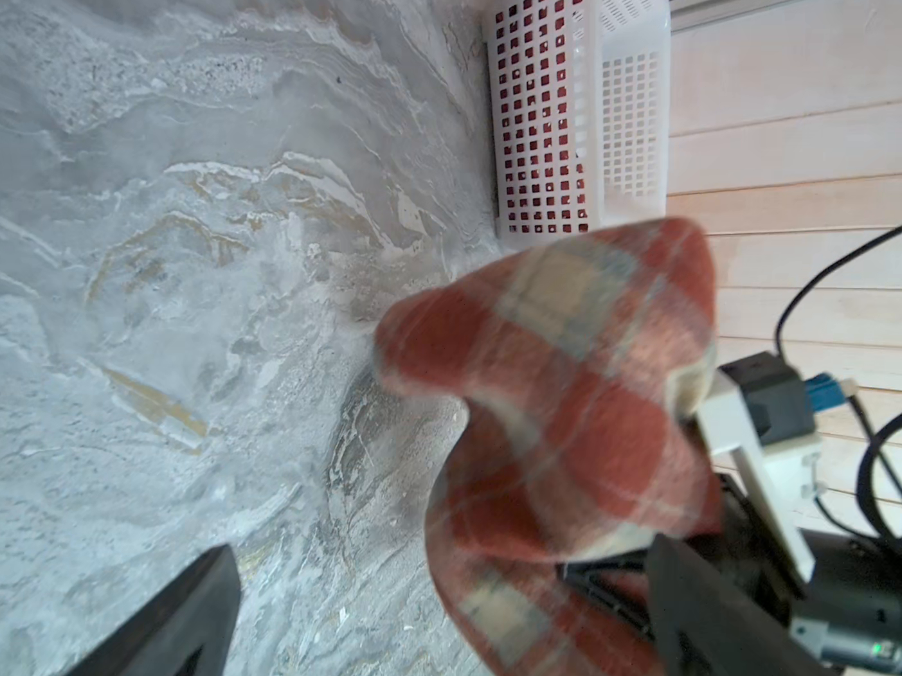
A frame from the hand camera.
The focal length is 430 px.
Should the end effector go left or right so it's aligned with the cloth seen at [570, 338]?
right
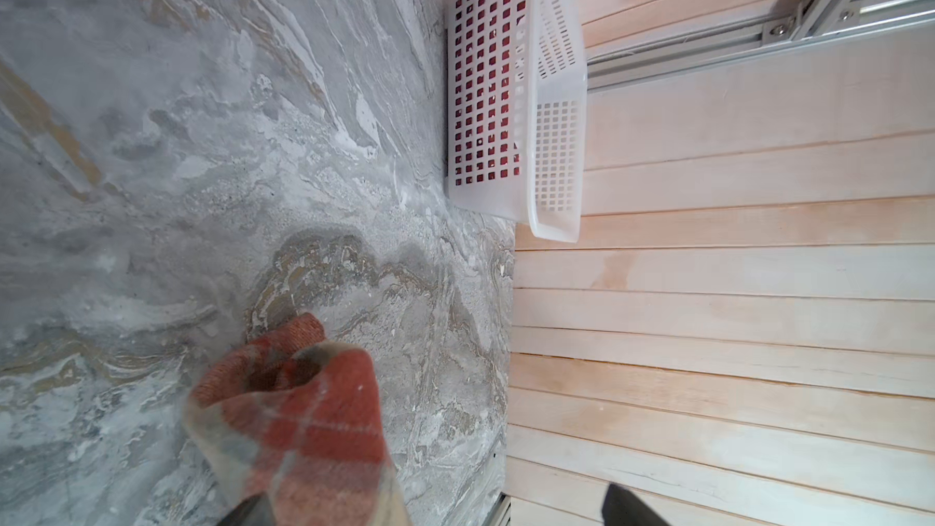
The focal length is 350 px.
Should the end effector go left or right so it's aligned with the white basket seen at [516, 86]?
right
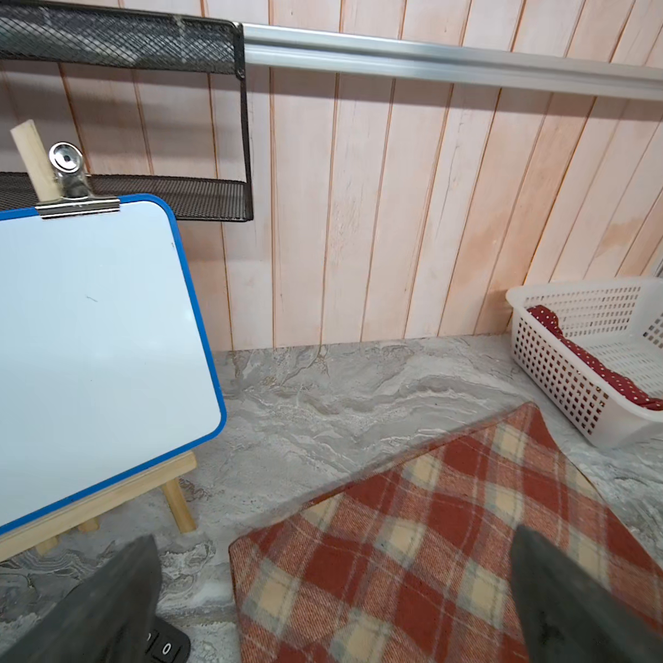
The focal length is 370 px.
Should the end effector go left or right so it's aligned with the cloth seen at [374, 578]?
right
